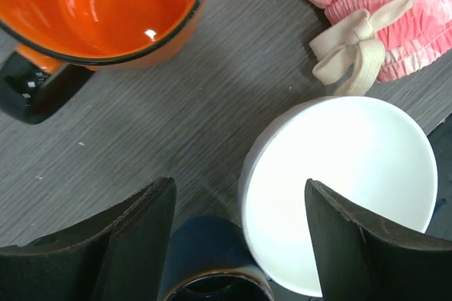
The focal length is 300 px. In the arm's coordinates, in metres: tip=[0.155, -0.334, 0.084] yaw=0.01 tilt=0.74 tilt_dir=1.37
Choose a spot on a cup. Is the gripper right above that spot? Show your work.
Cup: at (216, 289)
Going straight down, the gripper lands at: (235, 180)
Gap right in the picture: about -0.009 m
Gap up in the picture: about -0.081 m
Picture right, in the arm's axes = (cos(yaw), sin(yaw)) = (cos(0.01), sin(0.01)) = (1.000, 0.010)
Picture up, in the arm's axes = (-sin(yaw), cos(yaw)) = (-0.010, 1.000)
Move = gap right * picture right + gap up * picture up = -0.009 * (1.000, 0.010) + (-0.081) * (-0.010, 1.000) = (-0.008, -0.081) m
Target = tip + move = (0.155, -0.334) + (-0.008, -0.081) = (0.147, -0.415) m
Distance to move = sqrt((-0.008)^2 + (-0.081)^2) = 0.081 m
Lined up (within 0.02 m)? 0.081 >= 0.02, so no
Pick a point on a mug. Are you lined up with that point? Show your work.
Mug: at (80, 18)
Going straight down, the gripper lands at: (235, 180)
Gap right in the picture: about -0.083 m
Gap up in the picture: about 0.088 m
Picture right, in the arm's axes = (cos(yaw), sin(yaw)) = (cos(0.01), sin(0.01)) = (1.000, 0.010)
Picture up, in the arm's axes = (-sin(yaw), cos(yaw)) = (-0.010, 1.000)
Move = gap right * picture right + gap up * picture up = -0.083 * (1.000, 0.010) + 0.088 * (-0.010, 1.000) = (-0.084, 0.087) m
Target = tip + move = (0.155, -0.334) + (-0.084, 0.087) = (0.071, -0.247) m
Distance to move = sqrt((-0.084)^2 + 0.087^2) = 0.121 m
Lined up (within 0.02 m)? 0.121 >= 0.02, so no
